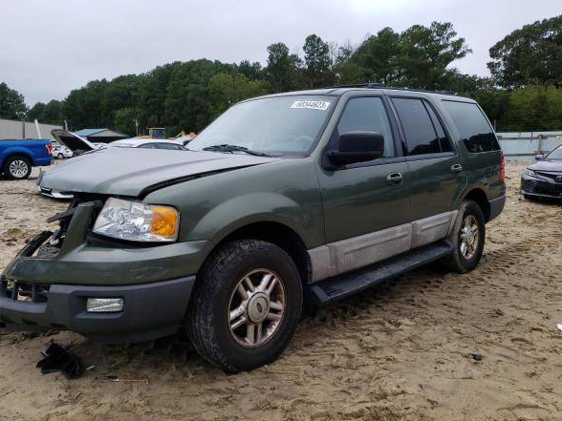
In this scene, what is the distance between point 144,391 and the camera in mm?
2731

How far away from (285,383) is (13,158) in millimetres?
14622

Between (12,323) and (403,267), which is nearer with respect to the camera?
(12,323)

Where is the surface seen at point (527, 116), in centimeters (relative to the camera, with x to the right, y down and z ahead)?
(2718, -1034, 5249)

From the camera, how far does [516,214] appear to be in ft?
30.7

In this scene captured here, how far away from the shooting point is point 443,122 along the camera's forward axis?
15.8 feet

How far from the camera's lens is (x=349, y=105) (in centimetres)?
378

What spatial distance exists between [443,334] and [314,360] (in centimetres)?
108

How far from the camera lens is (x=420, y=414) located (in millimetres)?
2503

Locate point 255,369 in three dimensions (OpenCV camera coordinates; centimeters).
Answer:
(-16, 99, 295)

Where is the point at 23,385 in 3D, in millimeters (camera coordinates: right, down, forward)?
(-1518, 1031, 2802)

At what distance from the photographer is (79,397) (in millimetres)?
2665

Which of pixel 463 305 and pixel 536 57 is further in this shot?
pixel 536 57

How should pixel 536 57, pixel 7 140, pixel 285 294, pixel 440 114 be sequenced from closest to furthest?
pixel 285 294 < pixel 440 114 < pixel 7 140 < pixel 536 57

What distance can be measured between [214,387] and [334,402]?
2.28ft

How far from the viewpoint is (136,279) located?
8.05 feet

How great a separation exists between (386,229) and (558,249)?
386 centimetres

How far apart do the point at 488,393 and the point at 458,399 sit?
207 mm

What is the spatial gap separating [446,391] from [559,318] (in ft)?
5.74

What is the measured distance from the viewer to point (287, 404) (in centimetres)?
260

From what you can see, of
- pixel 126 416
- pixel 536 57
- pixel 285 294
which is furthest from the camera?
pixel 536 57

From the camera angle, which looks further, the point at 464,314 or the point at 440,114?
the point at 440,114

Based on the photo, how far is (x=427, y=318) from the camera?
12.8 ft
